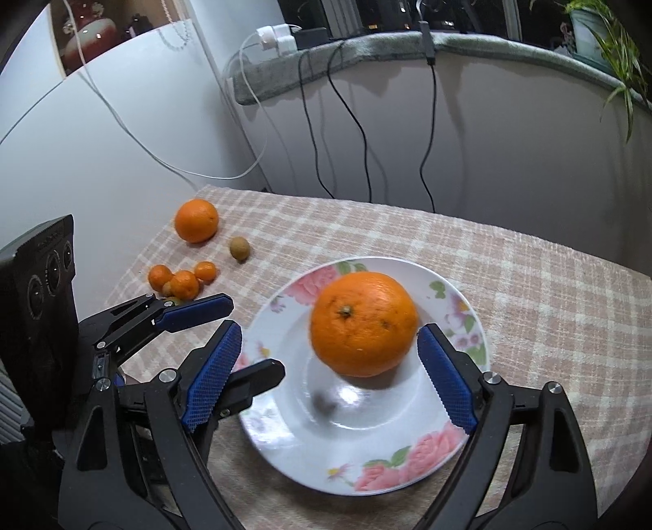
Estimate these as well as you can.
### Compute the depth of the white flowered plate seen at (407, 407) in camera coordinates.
14.6cm or so.

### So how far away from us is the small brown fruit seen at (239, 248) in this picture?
It's roughly 28.4cm from the lens.

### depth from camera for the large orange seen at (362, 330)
Maybe 13.8cm.

